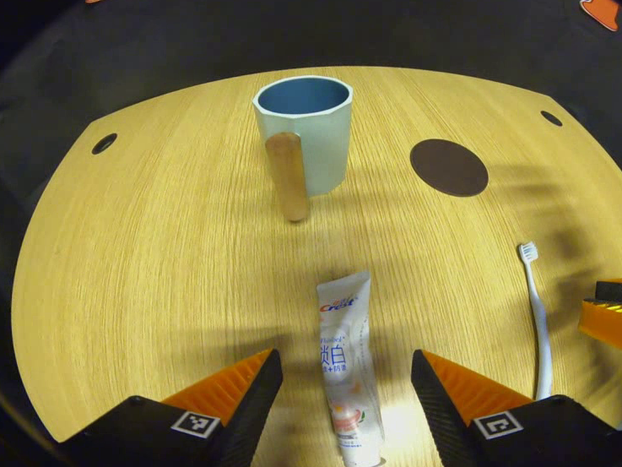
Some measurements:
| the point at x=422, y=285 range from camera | 19.7 cm |
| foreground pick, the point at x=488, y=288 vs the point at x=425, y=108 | The point at x=488, y=288 |
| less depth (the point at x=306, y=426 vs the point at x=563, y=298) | The point at x=306, y=426 |
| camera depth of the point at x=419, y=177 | 24.9 cm |
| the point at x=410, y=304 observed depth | 19.0 cm |
